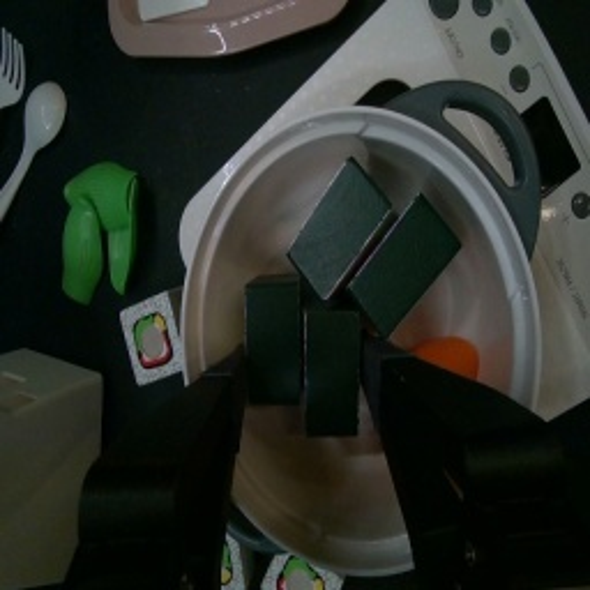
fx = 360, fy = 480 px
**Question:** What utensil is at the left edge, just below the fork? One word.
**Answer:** Spoon

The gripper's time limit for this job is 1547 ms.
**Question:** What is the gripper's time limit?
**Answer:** 1547 ms

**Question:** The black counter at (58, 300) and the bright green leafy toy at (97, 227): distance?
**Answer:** about 6.1 centimeters

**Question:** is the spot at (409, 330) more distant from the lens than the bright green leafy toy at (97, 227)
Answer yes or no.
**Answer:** no

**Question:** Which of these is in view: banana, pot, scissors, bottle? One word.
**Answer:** Pot

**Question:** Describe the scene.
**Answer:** A robot gripper reaches over a round white pot holding dark green blocks and an orange object. The pot sits partly over a white device with buttons on a black surface. Around it are a green toy, a white fork and spoon, a pinkish tray and some small patterned blocks.

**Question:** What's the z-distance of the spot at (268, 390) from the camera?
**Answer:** about 14.3 centimeters

